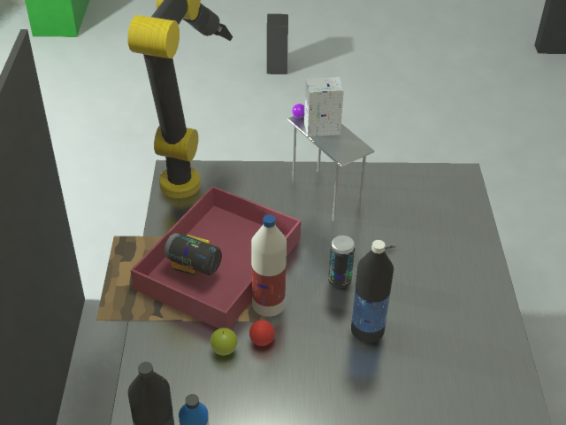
I'd like the distance from the camera to point column 194, row 192.
8.4 feet

I'd like the distance from the camera to the box @ column 323, row 106.
7.7 feet

I'd like the distance from the camera to the bottle @ column 269, row 268.
6.9 feet

I'd like the distance from the camera to point column 175, row 131.
7.9 feet

I'd like the distance from the camera to the jar @ column 341, row 261.
7.3 feet

I'd like the distance from the camera to point column 256, row 266.
6.9 feet

Between the jar @ column 341, row 261 and the box @ column 323, row 106, what's the distance?
1.5 feet

